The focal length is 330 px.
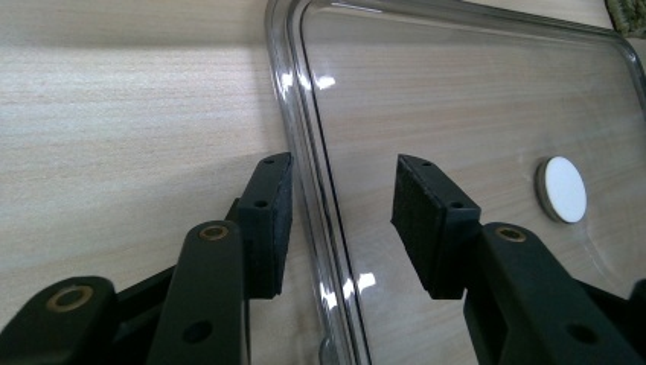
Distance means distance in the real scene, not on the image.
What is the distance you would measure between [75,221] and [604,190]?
0.265m

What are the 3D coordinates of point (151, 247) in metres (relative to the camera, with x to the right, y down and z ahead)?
(-0.046, 0.018, 0.090)

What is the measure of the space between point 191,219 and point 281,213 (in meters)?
0.033

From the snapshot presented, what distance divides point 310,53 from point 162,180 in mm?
70

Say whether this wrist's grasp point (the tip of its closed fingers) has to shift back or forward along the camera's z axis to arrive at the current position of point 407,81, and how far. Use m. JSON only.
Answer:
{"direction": "forward", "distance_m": 0.032}

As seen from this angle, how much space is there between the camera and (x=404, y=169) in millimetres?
93

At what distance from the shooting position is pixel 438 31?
161 millimetres

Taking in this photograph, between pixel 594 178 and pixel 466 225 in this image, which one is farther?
pixel 594 178

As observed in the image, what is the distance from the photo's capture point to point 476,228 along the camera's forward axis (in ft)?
0.239

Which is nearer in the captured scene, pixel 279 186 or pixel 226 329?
pixel 226 329

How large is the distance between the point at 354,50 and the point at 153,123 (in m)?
0.082

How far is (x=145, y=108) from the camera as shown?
9.6cm

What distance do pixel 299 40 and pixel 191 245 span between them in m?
0.091

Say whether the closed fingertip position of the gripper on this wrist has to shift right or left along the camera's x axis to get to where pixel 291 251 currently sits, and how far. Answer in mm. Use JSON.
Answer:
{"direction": "left", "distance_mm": 20}

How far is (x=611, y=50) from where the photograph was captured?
0.815ft

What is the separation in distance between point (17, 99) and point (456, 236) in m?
0.114

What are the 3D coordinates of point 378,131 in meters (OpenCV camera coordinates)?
(0.023, -0.020, 0.132)

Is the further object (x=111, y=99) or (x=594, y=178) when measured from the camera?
(x=594, y=178)

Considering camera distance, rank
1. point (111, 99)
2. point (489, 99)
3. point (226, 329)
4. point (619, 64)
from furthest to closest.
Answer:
point (619, 64) > point (489, 99) > point (111, 99) > point (226, 329)

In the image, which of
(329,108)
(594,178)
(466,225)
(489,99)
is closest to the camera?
(466,225)

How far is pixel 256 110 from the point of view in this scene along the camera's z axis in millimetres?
110

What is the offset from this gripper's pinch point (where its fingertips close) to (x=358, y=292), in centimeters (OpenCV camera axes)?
(0.2, 3.1, 0.0)

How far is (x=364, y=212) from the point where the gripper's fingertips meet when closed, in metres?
0.011

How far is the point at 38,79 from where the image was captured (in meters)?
0.087

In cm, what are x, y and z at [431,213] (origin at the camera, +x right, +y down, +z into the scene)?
(2.5, 0.7, 7.6)

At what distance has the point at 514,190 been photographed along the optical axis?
162 mm

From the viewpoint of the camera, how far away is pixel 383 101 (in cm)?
13.6
